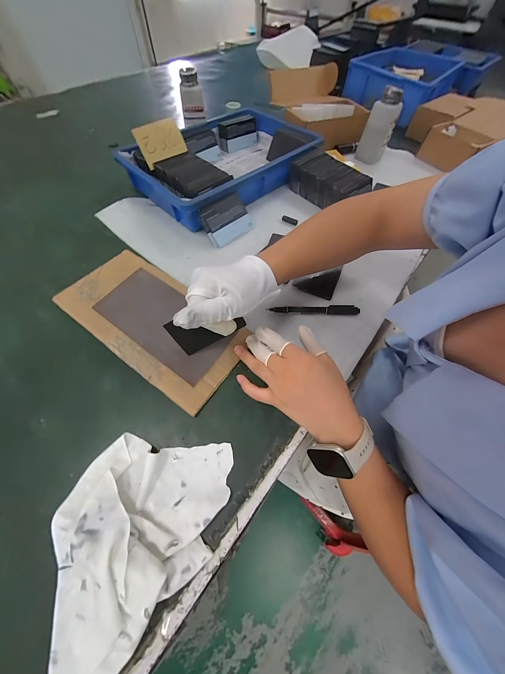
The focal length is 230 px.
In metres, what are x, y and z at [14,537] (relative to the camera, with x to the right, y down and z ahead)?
(-0.215, 0.181, 0.209)

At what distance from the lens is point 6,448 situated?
250mm

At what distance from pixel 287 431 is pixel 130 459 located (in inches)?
6.71

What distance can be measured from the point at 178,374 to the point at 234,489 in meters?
0.138

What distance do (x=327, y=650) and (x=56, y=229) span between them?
50.14 inches

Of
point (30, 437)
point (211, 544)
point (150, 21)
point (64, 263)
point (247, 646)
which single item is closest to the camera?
point (211, 544)

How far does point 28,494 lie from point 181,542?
160 millimetres

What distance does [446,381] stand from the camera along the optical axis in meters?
0.207

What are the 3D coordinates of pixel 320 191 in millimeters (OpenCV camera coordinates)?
(131, -278, 443)

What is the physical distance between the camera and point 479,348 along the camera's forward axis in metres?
0.212

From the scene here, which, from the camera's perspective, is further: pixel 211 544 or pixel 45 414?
pixel 45 414

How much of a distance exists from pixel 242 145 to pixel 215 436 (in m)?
0.662

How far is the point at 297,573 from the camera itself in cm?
75.3

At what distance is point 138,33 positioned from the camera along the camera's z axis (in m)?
1.327

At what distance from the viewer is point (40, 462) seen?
243mm

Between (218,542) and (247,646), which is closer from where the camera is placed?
(218,542)

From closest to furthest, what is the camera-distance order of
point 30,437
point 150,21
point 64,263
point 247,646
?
1. point 30,437
2. point 64,263
3. point 247,646
4. point 150,21

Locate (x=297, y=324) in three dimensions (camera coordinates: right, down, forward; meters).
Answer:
(0.065, -0.018, 0.335)

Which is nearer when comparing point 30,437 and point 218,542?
point 218,542

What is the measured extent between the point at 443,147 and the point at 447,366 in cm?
62.0

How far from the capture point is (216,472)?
24.0cm

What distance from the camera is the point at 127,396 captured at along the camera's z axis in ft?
0.895

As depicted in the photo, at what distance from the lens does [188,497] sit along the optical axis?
0.226m
